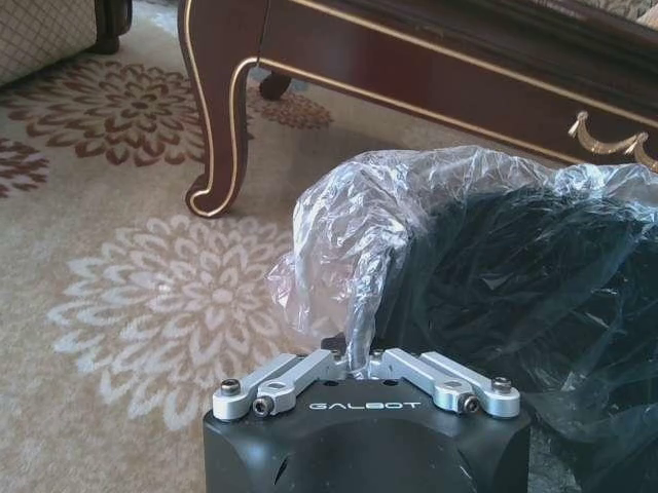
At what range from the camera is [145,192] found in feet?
2.53

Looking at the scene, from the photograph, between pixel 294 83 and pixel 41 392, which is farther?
pixel 294 83

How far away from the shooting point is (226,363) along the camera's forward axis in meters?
0.56

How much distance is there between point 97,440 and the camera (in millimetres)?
439

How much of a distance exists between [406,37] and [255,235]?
16.70 inches

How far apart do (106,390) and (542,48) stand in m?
0.72

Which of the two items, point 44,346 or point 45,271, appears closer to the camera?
point 44,346

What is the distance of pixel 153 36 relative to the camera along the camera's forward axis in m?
1.40

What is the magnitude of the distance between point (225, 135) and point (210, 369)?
37.2 centimetres

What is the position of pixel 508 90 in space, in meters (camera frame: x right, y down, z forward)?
(0.262, -0.238, 0.596)

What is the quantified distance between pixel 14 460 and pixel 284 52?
0.58m

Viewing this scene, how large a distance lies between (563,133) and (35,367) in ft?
2.64

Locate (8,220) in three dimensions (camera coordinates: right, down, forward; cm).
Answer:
(-50.6, -4.9, 62.7)

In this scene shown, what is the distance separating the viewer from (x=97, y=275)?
0.60m

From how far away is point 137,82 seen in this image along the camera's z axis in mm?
1103

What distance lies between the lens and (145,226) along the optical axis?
706mm

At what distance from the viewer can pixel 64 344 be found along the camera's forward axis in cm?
50.7

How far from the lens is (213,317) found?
0.61 metres

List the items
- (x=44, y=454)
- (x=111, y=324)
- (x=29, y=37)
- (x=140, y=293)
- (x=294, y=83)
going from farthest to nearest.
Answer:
(x=294, y=83), (x=29, y=37), (x=140, y=293), (x=111, y=324), (x=44, y=454)

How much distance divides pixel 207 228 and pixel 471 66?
1.688ft

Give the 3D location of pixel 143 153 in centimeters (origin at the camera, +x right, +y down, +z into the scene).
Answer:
(-40.3, -21.1, 86.4)

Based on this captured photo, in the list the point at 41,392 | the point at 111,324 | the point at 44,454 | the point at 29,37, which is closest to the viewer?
the point at 44,454

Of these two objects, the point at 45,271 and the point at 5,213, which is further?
the point at 5,213
